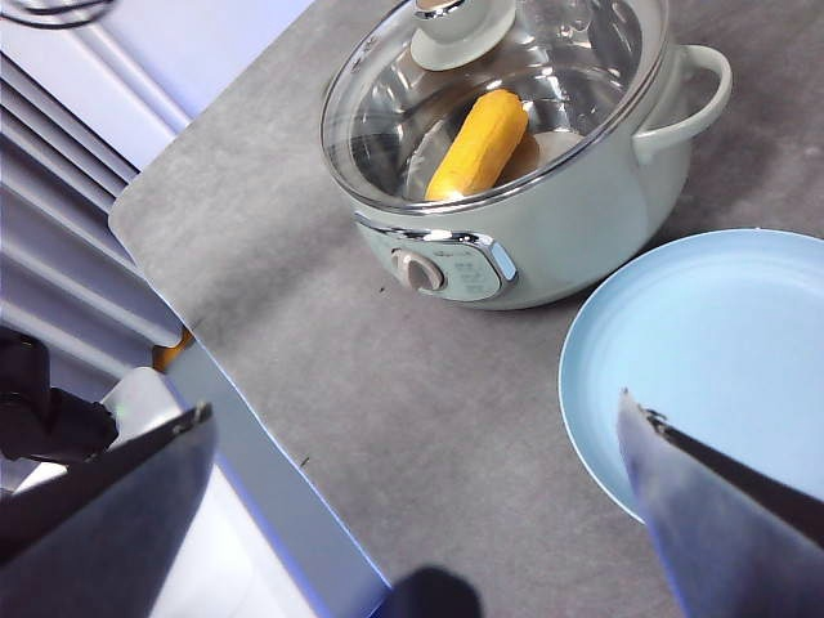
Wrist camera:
How far do I need to slide sideways to line up with the plate @ [721, 361] (meters)? Format: JSON Use signs: + is right. Answer: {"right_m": 0.182}
How far to go forward till I'm level with the plate @ [721, 361] (meters)? Format: JSON Answer: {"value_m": 0.203}
